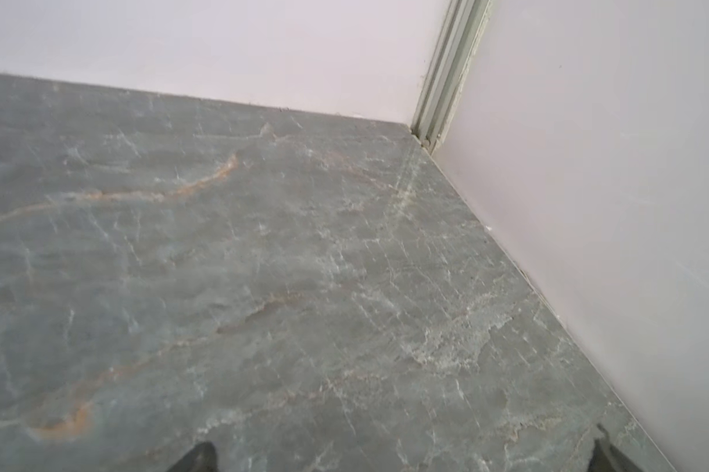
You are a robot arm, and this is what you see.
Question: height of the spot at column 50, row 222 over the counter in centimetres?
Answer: 0.0

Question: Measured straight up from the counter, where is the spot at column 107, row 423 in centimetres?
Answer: 0.0

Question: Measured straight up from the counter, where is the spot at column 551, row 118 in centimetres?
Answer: 9.8

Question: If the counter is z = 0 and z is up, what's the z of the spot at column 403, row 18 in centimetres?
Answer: 11.8

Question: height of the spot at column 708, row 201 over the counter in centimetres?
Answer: 12.0

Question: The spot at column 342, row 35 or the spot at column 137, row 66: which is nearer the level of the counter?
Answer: spot at column 137, row 66

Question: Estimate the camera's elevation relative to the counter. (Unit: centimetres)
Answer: 18.9

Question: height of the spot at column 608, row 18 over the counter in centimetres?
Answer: 18.7

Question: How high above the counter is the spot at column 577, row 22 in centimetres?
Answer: 17.5

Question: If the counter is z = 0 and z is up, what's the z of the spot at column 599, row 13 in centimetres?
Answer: 18.7

